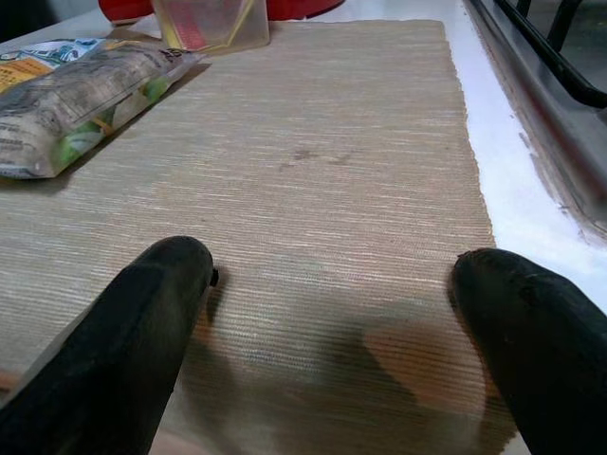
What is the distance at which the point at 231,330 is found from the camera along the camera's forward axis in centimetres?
10.3

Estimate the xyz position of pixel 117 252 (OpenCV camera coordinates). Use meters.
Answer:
(-0.063, 0.010, 0.129)

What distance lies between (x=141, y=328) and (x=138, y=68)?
0.654ft

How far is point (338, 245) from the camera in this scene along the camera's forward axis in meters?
0.123

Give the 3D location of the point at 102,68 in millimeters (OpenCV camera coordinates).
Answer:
(-107, -82, 204)

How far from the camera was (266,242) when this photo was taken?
0.419 feet

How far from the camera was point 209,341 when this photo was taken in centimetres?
10.2

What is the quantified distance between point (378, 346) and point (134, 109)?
0.189m

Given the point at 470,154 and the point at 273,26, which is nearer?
the point at 470,154

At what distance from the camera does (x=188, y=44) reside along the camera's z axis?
300mm

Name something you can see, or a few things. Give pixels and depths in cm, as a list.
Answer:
- mat (331,170): 16.0 cm
- packet (86,94): 18.6 cm

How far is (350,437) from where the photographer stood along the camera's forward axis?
0.288ft

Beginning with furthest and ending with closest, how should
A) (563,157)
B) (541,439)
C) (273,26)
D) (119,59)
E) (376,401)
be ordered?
(273,26)
(119,59)
(563,157)
(376,401)
(541,439)

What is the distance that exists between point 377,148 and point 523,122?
0.244 feet

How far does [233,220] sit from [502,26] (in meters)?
0.265

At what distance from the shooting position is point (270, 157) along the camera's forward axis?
172mm

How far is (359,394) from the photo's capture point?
3.58 inches

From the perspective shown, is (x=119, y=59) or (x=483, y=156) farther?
(x=119, y=59)
